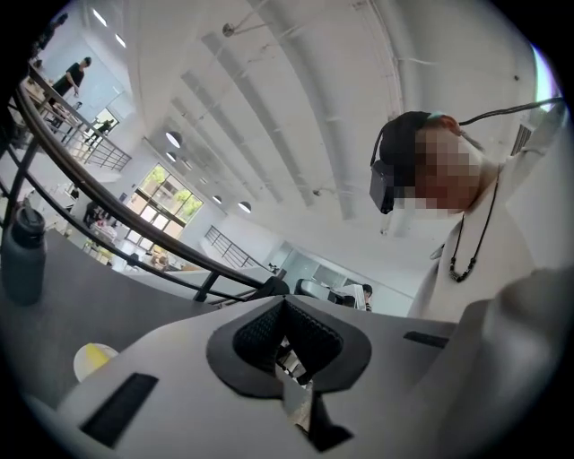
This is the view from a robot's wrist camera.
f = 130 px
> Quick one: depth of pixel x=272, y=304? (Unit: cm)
About 9.4cm.
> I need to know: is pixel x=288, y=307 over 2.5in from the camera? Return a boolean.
True
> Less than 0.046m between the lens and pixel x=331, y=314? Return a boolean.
False
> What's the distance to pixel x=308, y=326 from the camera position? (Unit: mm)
About 78mm.
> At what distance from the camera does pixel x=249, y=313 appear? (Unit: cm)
About 7.9cm.
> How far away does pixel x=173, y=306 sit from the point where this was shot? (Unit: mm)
About 526mm.
